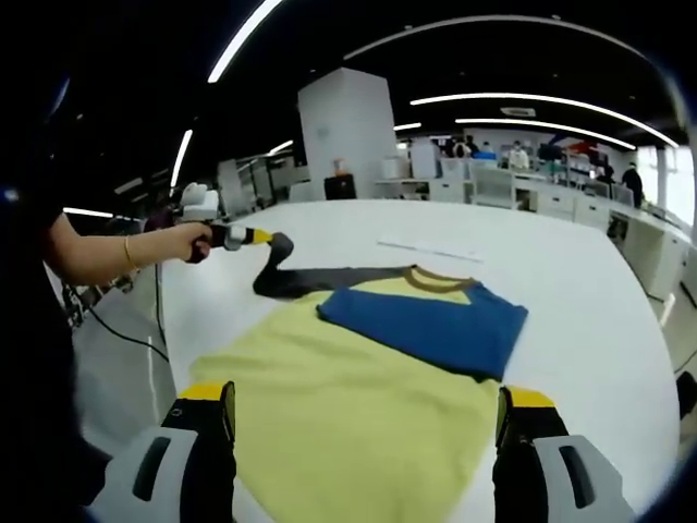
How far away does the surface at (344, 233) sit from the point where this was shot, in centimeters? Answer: Around 76.6 centimeters.
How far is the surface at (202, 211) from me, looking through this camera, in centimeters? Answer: It's roughly 31.5 centimeters from the lens.
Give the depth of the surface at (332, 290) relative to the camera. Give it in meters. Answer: 0.420 meters from the camera.
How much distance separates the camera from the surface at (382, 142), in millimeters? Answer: It's about 3257 millimeters away.
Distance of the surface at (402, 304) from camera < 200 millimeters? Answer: No.
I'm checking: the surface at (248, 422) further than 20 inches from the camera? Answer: No.
